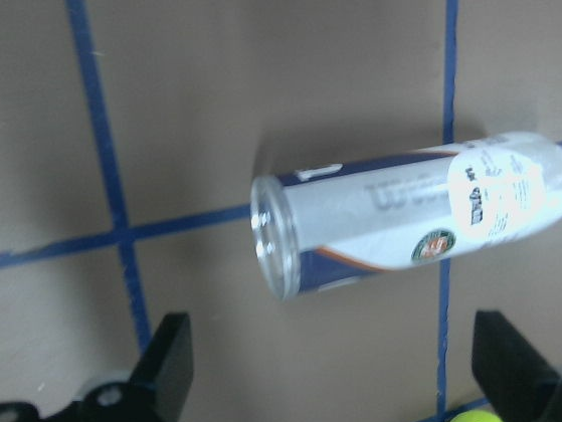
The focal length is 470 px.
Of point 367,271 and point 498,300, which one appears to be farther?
point 498,300

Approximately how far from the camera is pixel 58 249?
296 millimetres

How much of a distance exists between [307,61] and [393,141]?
87 millimetres

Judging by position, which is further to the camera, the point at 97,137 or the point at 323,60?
the point at 323,60

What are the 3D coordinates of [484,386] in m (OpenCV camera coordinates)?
(0.059, 0.051, 0.135)

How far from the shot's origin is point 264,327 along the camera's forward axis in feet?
1.168

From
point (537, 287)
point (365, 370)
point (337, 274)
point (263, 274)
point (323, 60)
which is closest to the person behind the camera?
point (337, 274)

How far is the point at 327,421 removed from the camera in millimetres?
402

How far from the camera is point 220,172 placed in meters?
0.311

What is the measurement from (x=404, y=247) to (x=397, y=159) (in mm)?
55

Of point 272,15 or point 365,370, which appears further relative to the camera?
point 365,370

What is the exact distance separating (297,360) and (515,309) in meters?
0.213

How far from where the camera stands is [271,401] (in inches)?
14.92

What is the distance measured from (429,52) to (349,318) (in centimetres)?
21.0

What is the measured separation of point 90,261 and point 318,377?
0.659 feet

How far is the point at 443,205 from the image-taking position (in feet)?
0.920

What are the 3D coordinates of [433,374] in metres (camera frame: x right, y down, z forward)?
(0.138, 0.148, 0.422)

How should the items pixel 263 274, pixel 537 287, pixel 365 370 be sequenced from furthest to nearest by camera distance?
pixel 537 287 > pixel 365 370 > pixel 263 274

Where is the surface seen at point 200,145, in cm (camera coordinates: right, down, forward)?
(-5.1, -4.2, 30.2)

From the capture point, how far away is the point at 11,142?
27.1 cm

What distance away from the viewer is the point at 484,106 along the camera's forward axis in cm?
35.3

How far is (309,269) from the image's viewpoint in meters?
0.263

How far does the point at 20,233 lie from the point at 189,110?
0.125 metres
